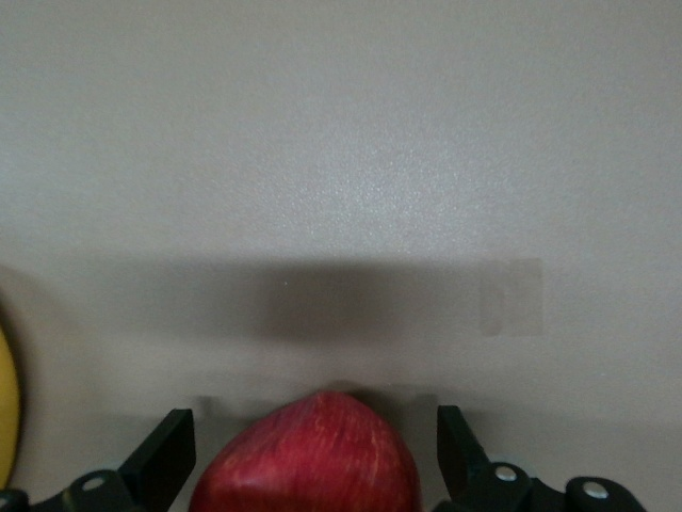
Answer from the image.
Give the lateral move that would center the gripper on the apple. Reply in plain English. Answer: 4 mm to the right or so.
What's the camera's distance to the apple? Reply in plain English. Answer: Looks like 118 mm.
